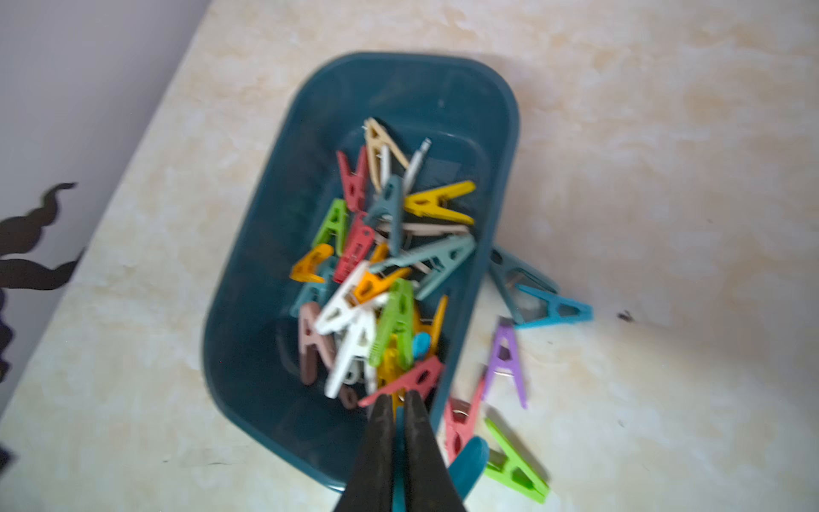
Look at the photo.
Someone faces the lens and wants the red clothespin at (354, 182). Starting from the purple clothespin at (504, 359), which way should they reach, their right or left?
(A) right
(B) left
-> (A) right
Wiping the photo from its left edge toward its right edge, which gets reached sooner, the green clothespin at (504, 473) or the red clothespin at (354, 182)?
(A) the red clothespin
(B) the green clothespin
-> (A) the red clothespin
